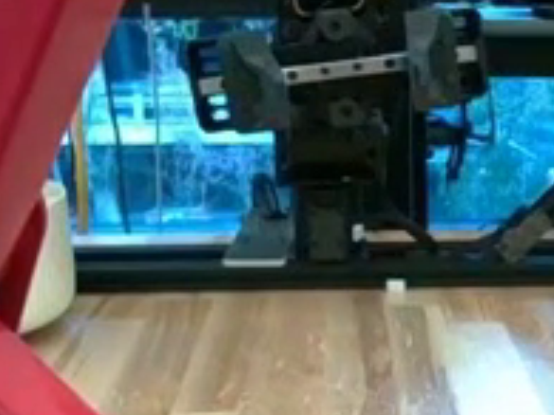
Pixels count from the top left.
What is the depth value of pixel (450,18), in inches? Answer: 22.4 in.
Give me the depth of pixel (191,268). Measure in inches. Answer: Maybe 30.4 in.
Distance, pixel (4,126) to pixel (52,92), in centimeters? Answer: Somewhere around 0.6 cm.
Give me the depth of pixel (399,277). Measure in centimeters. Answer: Pixel (399,277) sits about 75.5 cm away.
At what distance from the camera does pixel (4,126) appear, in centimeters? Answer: It's about 9.7 cm away.
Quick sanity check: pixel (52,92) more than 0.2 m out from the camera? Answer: no
